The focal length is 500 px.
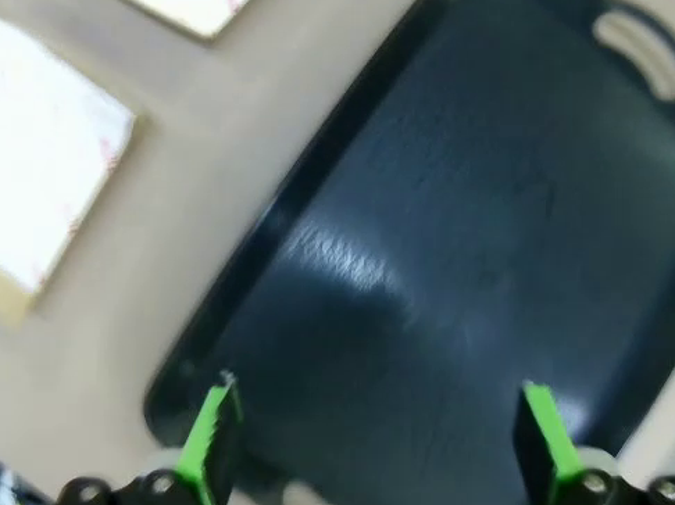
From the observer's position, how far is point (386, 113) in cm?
28.2

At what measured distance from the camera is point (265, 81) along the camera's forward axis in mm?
280

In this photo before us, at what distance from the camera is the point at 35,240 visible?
27.2 cm

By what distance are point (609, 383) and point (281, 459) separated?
230mm

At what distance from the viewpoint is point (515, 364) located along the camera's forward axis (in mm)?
302

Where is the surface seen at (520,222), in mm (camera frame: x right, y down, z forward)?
(112, -19, 295)

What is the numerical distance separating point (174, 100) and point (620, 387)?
35.2cm

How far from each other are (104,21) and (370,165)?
189mm

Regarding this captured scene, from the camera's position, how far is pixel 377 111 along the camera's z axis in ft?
0.924

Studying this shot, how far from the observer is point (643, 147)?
30.3 centimetres

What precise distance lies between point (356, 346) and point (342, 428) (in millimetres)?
53

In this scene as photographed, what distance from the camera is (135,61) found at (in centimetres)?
27.1

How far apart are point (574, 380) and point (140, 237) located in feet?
0.959

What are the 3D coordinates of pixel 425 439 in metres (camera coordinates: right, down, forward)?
(0.055, 0.118, 0.300)

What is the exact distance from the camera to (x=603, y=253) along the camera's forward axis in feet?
0.996

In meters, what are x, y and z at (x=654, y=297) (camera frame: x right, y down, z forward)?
(0.228, 0.032, 0.311)

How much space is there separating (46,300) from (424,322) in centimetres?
23.2

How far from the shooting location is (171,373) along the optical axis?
26.2cm
